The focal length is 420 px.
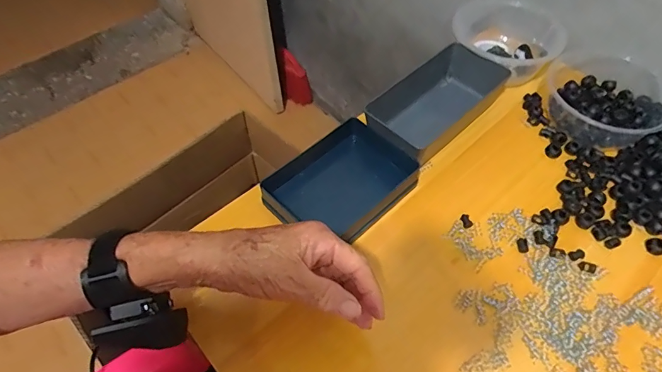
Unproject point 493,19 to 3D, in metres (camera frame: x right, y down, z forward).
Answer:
(0.254, -0.261, 0.653)

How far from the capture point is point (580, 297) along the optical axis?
0.400 metres

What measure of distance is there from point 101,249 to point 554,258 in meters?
0.412

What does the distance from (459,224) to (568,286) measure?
0.117 metres

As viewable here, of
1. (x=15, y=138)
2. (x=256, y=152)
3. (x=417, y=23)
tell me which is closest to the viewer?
(x=417, y=23)

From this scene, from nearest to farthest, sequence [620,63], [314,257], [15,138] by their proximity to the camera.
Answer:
1. [314,257]
2. [620,63]
3. [15,138]

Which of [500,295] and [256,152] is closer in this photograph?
[500,295]

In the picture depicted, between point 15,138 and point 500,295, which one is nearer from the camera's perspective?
point 500,295

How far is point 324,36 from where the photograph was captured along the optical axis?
1111mm

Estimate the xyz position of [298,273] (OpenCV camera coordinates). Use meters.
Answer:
(-0.023, 0.063, 0.306)

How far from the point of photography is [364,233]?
1.471 feet

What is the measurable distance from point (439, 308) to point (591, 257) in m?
0.169

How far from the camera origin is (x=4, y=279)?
30.5 cm

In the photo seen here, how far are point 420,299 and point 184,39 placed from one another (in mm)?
1397

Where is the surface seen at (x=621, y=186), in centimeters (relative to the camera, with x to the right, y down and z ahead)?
(32.7, 0.1, 46.7)

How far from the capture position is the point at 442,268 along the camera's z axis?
1.380ft

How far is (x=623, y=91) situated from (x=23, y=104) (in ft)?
4.673

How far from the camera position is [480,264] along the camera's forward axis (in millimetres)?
423

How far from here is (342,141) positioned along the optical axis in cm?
50.6

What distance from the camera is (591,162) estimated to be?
1.607 ft

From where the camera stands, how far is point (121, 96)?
1158mm

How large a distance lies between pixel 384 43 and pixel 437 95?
41.1 centimetres

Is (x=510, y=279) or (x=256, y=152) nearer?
(x=510, y=279)
